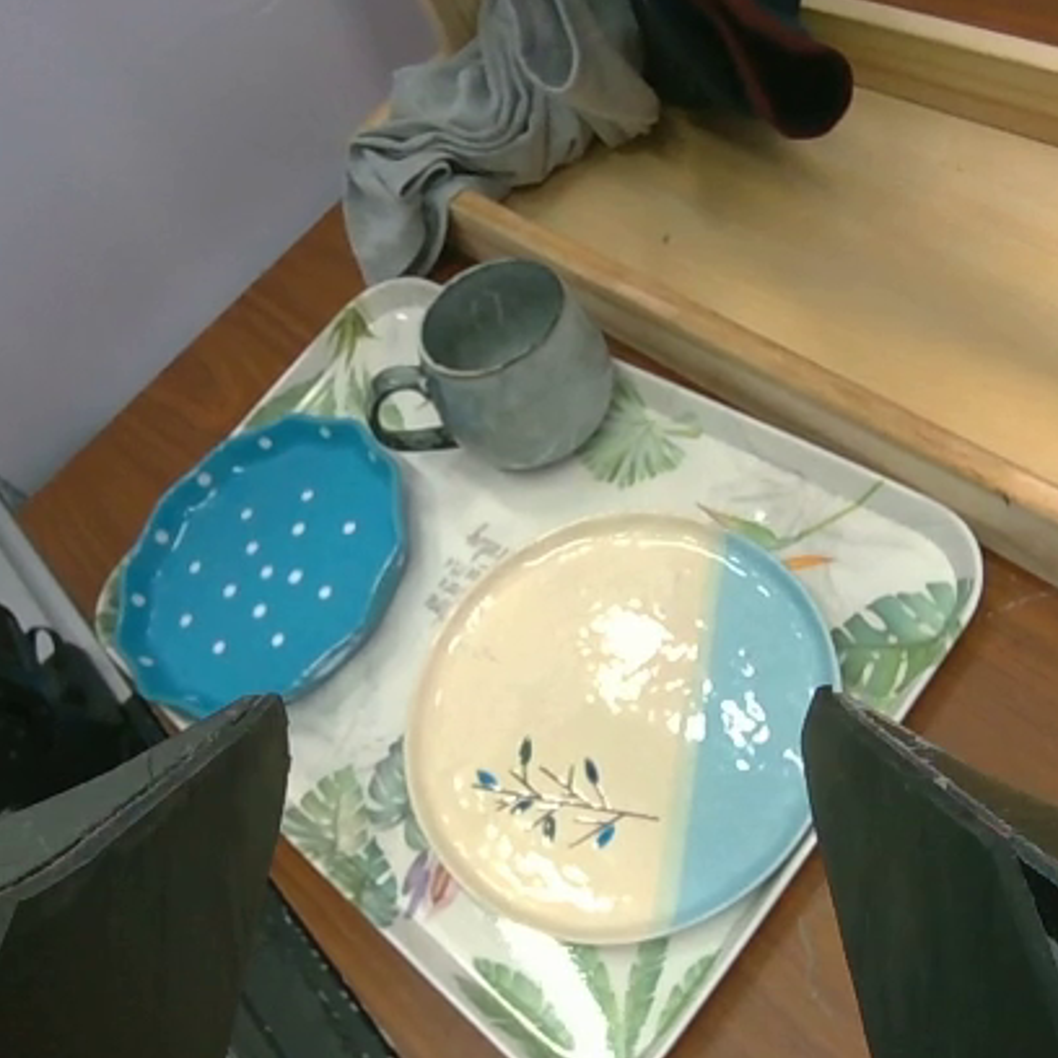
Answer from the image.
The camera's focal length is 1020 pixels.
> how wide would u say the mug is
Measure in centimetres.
10.1 centimeters
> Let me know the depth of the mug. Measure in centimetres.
49.0 centimeters
